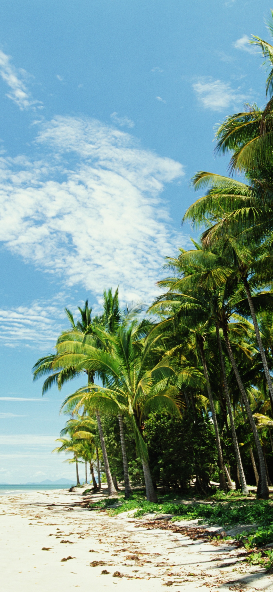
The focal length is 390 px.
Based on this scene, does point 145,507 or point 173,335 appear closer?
point 145,507

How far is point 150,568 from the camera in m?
6.25

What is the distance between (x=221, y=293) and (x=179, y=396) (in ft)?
28.5

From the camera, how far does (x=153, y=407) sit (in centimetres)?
1525

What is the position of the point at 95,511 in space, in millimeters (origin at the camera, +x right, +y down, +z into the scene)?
(-1866, 9753, 17469)

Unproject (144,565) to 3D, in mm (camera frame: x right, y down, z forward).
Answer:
(130, 4517, 6484)

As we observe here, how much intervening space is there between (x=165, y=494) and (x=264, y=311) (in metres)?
10.2

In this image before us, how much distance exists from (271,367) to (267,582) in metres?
16.4

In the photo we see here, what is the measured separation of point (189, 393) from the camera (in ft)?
70.6

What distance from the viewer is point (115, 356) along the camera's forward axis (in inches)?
627

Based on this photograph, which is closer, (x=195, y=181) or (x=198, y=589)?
(x=198, y=589)

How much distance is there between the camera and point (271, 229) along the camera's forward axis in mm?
11805

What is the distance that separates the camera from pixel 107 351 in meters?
17.2

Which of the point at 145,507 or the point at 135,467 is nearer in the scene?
the point at 145,507

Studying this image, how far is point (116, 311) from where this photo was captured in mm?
19188

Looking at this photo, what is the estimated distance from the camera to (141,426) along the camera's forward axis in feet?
51.2

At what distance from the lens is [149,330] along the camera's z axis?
682 inches

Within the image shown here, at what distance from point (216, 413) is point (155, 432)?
763cm

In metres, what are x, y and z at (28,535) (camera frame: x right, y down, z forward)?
(-2.95, 6.52, 10.55)

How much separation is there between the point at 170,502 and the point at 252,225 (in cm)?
1108

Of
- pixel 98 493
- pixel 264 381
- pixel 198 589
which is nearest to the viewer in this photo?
pixel 198 589

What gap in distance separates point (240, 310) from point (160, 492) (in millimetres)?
10573

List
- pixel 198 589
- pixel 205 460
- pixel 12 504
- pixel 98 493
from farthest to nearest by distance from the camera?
pixel 98 493, pixel 12 504, pixel 205 460, pixel 198 589
